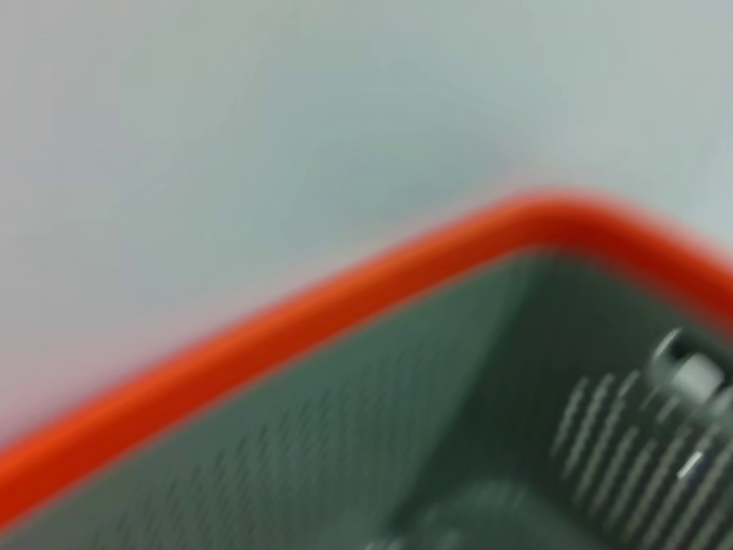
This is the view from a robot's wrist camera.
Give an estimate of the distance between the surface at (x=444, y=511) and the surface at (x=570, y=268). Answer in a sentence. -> Measured in 3D, the distance from the surface at (x=444, y=511) to the surface at (x=570, y=268) is 170 mm.
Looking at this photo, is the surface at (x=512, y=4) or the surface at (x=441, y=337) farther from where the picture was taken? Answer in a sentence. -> As for the surface at (x=512, y=4) and the surface at (x=441, y=337), the farther away is the surface at (x=441, y=337).
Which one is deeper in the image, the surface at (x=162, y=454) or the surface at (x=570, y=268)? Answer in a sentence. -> Between the surface at (x=570, y=268) and the surface at (x=162, y=454), the object deeper in the scene is the surface at (x=570, y=268).
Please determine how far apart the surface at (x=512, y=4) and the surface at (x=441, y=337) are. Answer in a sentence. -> distance from the surface at (x=512, y=4) to the surface at (x=441, y=337) is roughly 145 mm
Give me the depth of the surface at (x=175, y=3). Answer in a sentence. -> The distance between the lens and the surface at (x=175, y=3) is 197 mm.
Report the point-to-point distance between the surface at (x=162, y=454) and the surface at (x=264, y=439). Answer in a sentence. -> Going straight from the surface at (x=162, y=454) to the surface at (x=264, y=439) covers 46 mm.
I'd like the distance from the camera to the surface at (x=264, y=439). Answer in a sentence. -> In camera coordinates, the surface at (x=264, y=439) has a depth of 302 mm.
